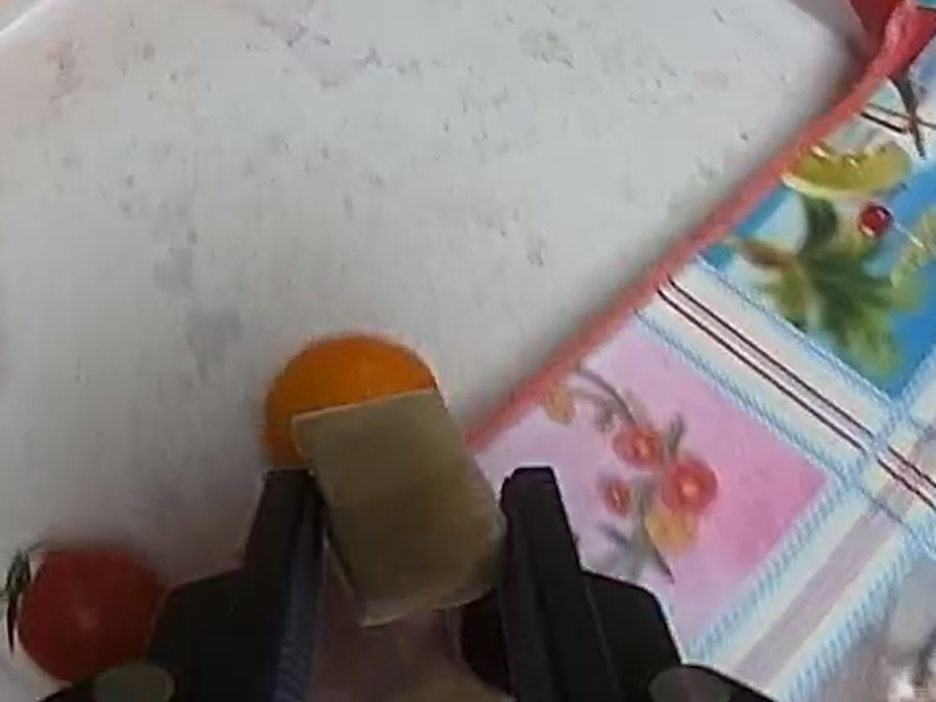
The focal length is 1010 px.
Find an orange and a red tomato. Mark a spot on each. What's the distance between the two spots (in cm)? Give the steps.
Orange: pixel (334, 372), depth ~ 18.5 cm
Red tomato: pixel (81, 607), depth ~ 17.3 cm
Offset in the image plane ~ 6.5 cm
Depth offset = 18.5 - 17.3 = 1.2 cm
Distance = sqrt(offset in the image plane**2 + depth offset**2) = sqrt(6.5**2 + 1.2**2) = 6.6 cm
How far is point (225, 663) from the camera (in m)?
0.082
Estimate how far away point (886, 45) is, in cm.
20.1
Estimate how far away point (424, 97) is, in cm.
24.5
